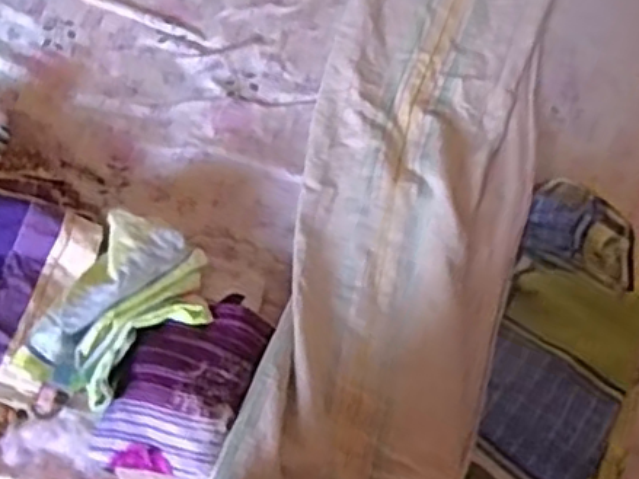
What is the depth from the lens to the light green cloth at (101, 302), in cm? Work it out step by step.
Edges: (180, 234), (70, 400)
Real size parallel to the image plane ≈ 22.3 cm
Size in the image = sqrt((180 - 70)^2 + (400 - 234)^2) = 199 px
Focal length ≈ 810 px
Depth = focal length * real size / size in the image = 810 * 22.3 / 199 = 90.8 cm
